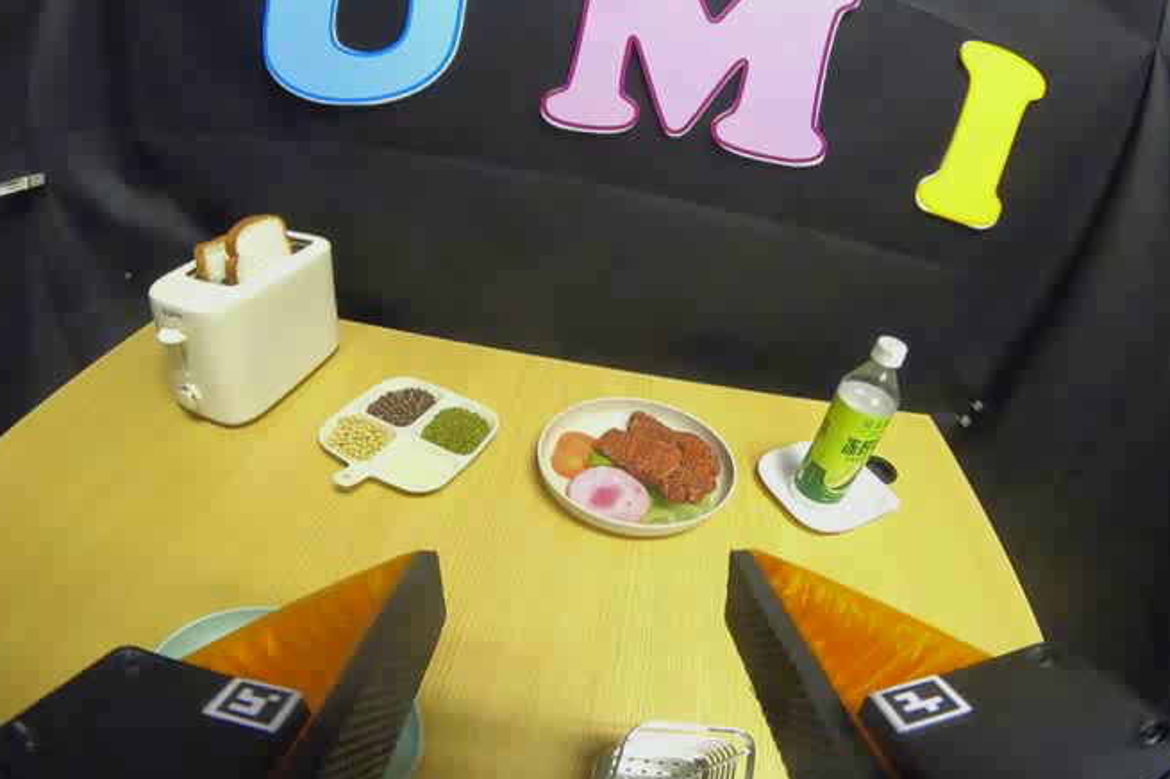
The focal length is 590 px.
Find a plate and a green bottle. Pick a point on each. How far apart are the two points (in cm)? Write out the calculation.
Plate: at (602, 413), depth ≈ 65.3 cm
Green bottle: at (863, 408), depth ≈ 47.1 cm
Difference in the image plane ≈ 22.8 cm
Depth difference = 65.3 - 47.1 = 18.2 cm
Distance = sqrt(difference in the image plane^2 + depth difference^2) = sqrt(22.8^2 + 18.2^2) = 29.2 cm
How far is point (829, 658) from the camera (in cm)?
8.7
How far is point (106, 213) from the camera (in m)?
0.71
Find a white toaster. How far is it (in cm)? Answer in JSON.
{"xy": [245, 336], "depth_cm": 51.8}
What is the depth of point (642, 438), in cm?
59.2
